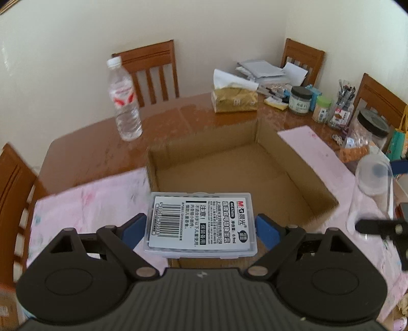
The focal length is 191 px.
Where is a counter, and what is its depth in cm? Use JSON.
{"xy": [102, 150], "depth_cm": 46.1}
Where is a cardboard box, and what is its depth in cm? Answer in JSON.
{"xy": [292, 158], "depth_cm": 31.8}
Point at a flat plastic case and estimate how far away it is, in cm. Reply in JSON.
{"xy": [201, 221], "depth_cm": 14.0}
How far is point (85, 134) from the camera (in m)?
0.52
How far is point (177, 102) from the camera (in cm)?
60.8
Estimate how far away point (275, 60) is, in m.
1.31
